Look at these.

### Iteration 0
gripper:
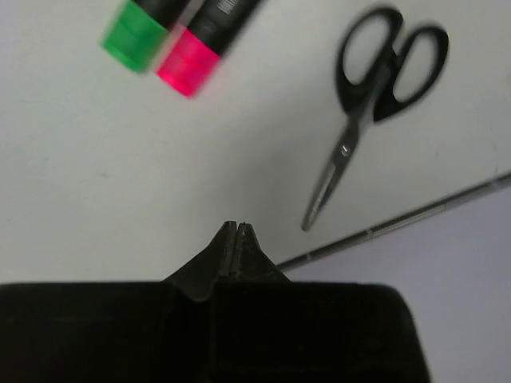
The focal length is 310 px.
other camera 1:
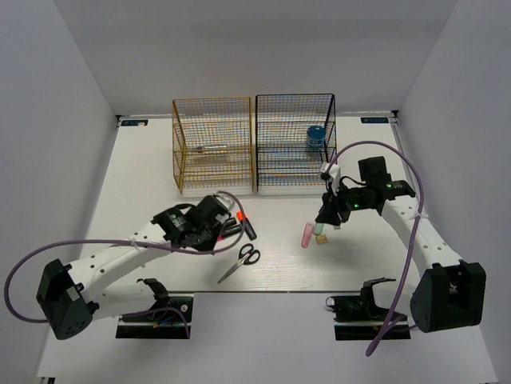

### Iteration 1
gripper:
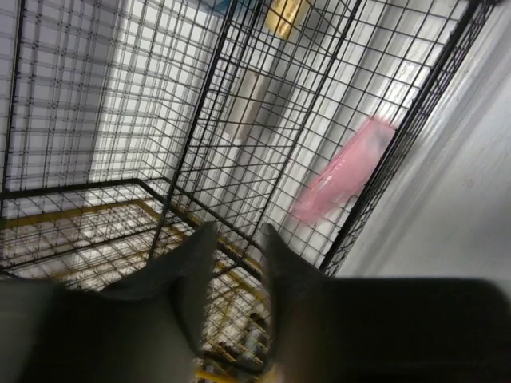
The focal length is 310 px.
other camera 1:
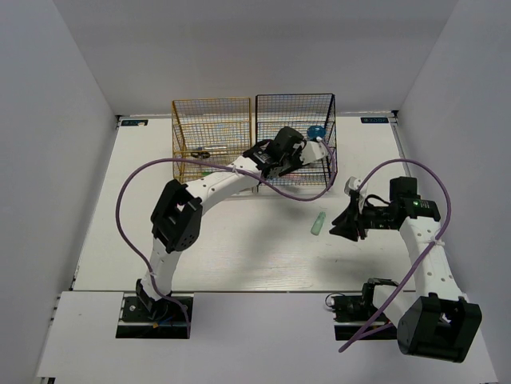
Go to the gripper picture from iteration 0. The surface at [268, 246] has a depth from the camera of 25.8 centimeters.
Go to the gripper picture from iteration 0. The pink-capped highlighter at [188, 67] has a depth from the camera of 18.3 centimeters.
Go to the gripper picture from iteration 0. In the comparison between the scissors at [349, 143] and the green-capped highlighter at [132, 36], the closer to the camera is the green-capped highlighter.
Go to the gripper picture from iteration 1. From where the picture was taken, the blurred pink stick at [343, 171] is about 25.6 centimeters away.
